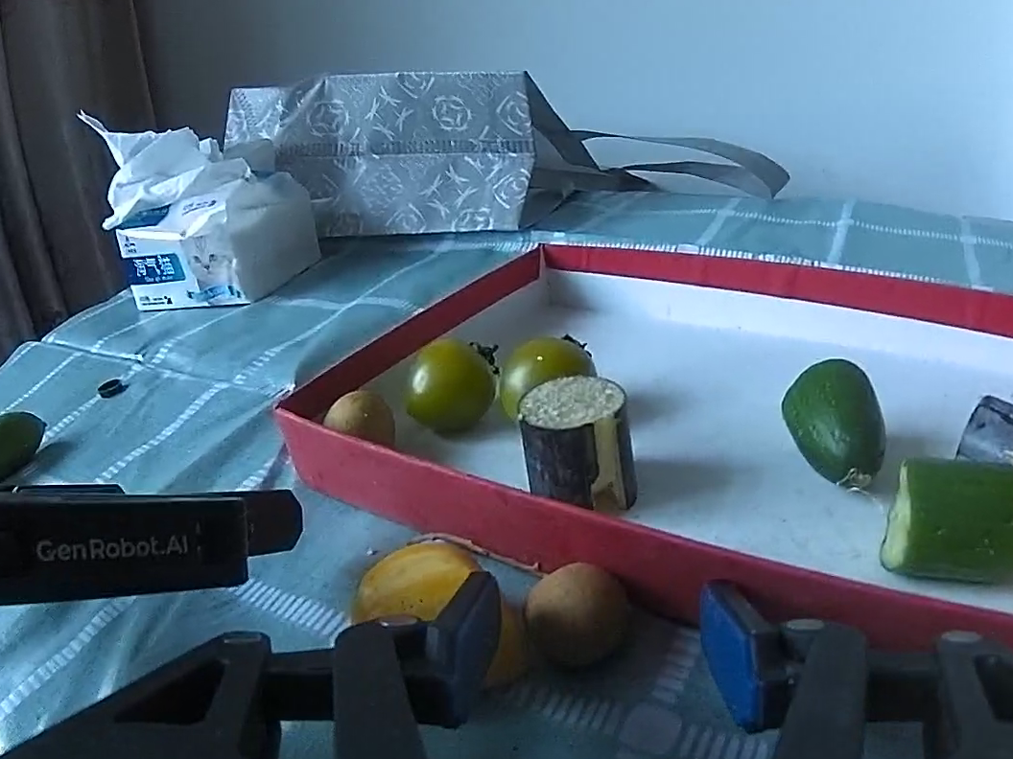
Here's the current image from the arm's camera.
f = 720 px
Question: In the photo, is the brown round fruit seen at (x=577, y=613) right or left of the red box seen at (x=777, y=575)?
Answer: left

Question: Is the yellow fruit seen at (x=417, y=589) on the right-hand or left-hand side of the brown round fruit seen at (x=577, y=613) in this picture?
Answer: left

Question: Is the gripper opening of 50 mm wide enough to fit around the brown round fruit seen at (x=577, y=613)? Write 1 for yes and 0 for no.
Answer: 1

